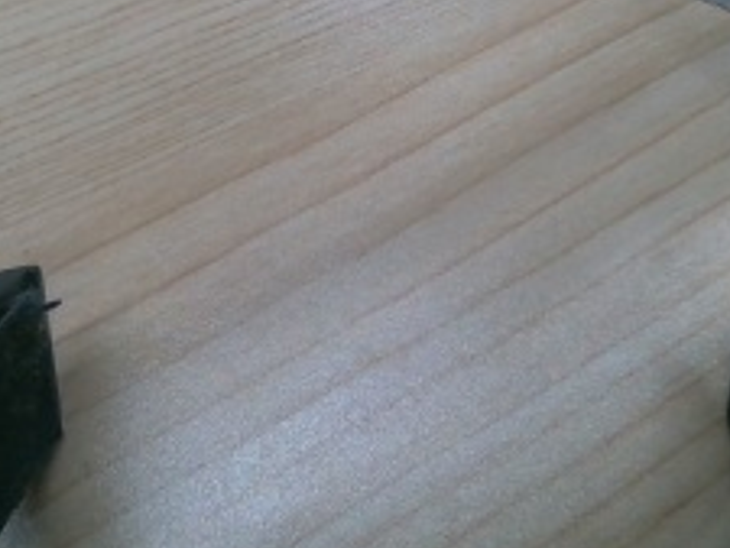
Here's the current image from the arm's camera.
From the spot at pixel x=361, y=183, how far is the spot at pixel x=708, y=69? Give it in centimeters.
6.5 cm.

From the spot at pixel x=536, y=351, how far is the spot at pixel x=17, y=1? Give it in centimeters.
11.1 cm.

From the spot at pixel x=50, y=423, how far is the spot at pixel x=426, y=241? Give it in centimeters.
5.9 cm.

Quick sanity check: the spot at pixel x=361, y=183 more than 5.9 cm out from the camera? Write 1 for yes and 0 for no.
1

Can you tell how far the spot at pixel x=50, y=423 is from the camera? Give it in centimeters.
9.0 cm.

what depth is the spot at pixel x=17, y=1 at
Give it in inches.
5.0 in.

